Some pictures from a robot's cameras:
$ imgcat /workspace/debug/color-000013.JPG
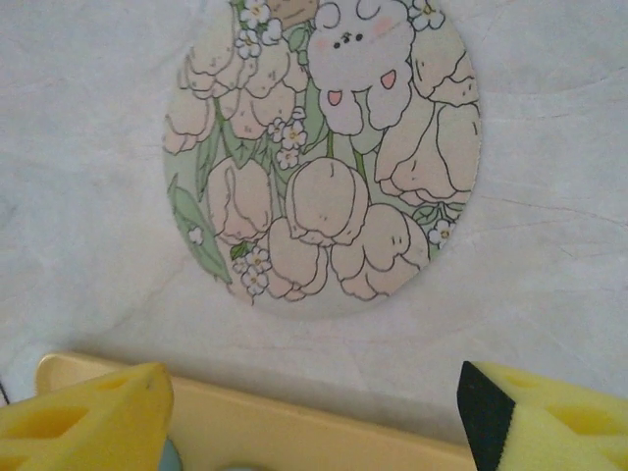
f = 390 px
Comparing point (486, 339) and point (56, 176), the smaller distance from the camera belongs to point (486, 339).
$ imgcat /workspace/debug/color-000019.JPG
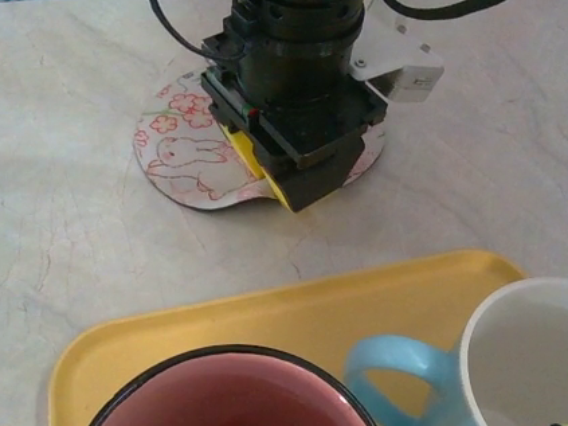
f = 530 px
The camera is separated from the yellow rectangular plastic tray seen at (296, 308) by 29.7 cm.
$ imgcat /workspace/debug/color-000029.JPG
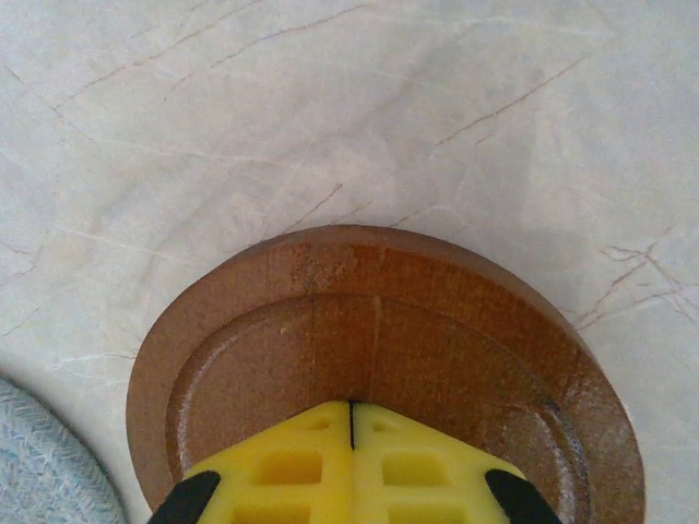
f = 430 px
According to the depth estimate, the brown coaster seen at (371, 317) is 7.7 cm from the camera.
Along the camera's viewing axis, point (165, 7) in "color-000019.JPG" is 49.8 cm out.
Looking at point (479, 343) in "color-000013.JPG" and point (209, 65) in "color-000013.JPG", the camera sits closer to point (479, 343) in "color-000013.JPG".
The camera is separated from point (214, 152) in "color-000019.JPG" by 37.7 cm.
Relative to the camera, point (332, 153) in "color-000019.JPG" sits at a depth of 26.6 cm.
